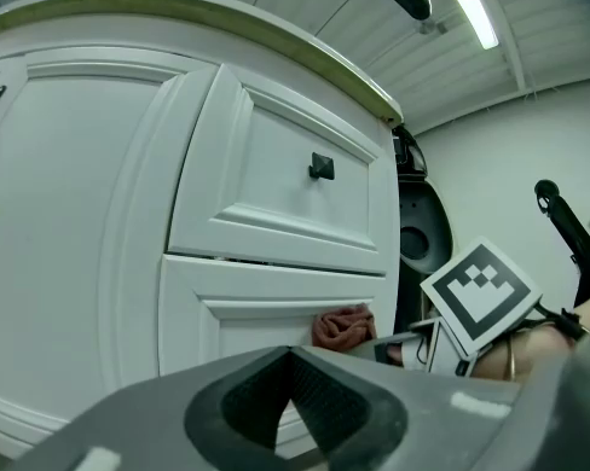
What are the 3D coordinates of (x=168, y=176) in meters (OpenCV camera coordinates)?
(-0.104, -0.051, 0.131)

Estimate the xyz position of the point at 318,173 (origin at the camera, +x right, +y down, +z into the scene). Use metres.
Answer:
(0.026, -0.070, 0.200)

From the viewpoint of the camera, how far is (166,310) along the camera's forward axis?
11.3cm

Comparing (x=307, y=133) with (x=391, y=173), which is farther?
(x=391, y=173)

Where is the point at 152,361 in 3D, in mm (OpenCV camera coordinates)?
(-114, 99, 101)

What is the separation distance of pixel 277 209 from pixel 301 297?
94mm

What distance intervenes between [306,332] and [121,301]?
0.180 meters

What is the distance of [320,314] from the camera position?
19.1 centimetres

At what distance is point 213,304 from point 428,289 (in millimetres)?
170

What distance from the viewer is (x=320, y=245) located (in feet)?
0.665

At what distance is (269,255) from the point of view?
168 millimetres

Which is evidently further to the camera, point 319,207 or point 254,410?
point 319,207

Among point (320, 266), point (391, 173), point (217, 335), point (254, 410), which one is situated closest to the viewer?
point (254, 410)

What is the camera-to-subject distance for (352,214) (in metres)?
0.245

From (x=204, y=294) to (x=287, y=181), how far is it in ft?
0.457

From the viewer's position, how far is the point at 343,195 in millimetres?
242

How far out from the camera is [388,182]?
12.11 inches

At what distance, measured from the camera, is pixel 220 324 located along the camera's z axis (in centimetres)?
13.7

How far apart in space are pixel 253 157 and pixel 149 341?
0.191 metres

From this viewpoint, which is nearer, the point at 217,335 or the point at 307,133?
the point at 217,335

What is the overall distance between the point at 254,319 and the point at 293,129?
0.218m

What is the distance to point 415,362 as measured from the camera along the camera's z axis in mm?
108

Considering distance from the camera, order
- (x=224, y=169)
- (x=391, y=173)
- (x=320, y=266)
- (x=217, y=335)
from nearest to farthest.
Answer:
1. (x=217, y=335)
2. (x=224, y=169)
3. (x=320, y=266)
4. (x=391, y=173)
